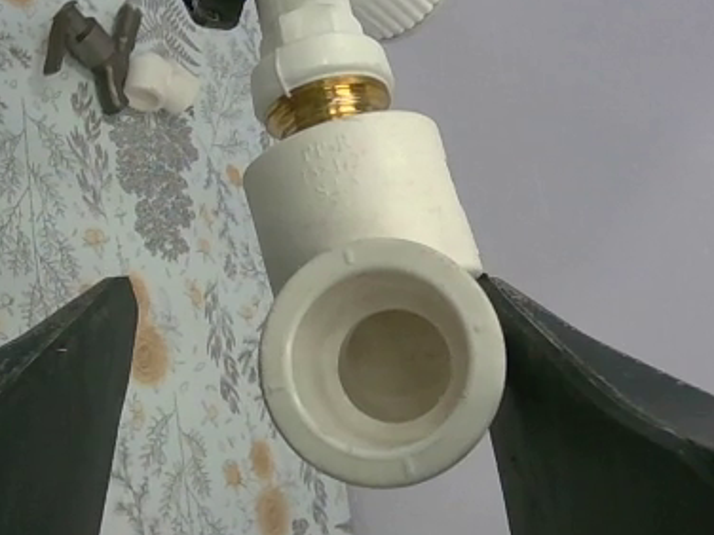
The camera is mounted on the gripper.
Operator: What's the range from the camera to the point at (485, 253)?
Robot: 0.664 meters
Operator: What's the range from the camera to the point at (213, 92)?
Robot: 0.677 meters
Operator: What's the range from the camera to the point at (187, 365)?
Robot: 0.550 meters
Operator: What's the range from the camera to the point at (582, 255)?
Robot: 0.622 meters
